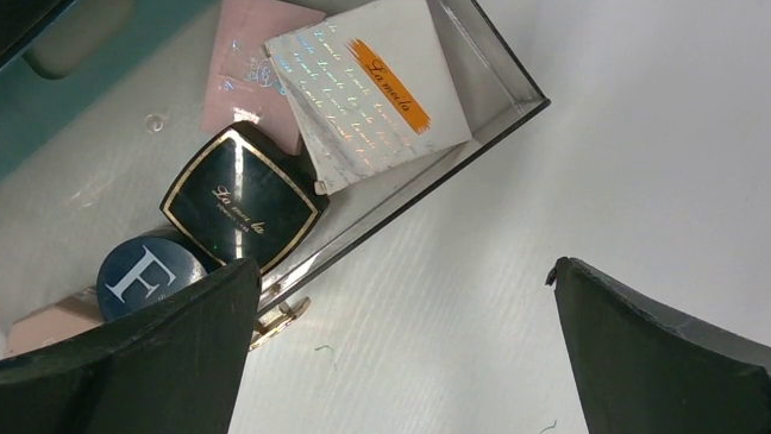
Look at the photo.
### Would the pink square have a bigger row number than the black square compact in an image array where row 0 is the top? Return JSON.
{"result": "no"}

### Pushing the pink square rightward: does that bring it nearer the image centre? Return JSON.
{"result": "yes"}

